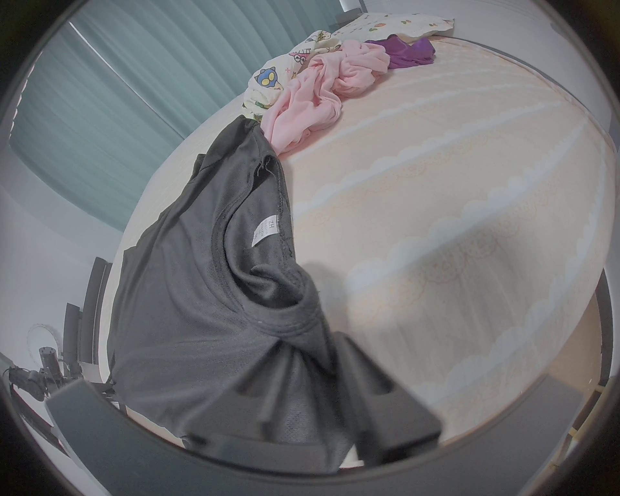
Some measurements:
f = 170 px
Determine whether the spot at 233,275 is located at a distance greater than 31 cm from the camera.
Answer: No
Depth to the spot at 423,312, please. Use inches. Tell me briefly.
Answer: The spot at 423,312 is at a depth of 2.9 in.
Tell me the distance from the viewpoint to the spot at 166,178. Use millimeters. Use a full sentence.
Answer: The camera is separated from the spot at 166,178 by 487 mm.
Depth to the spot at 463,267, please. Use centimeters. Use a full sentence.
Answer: The spot at 463,267 appears at a camera distance of 7.3 cm.
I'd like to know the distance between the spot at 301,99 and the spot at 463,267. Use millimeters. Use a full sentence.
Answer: The actual distance between the spot at 301,99 and the spot at 463,267 is close to 223 mm.
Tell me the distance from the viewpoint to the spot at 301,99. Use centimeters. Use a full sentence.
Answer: The distance between the lens and the spot at 301,99 is 15.5 cm.
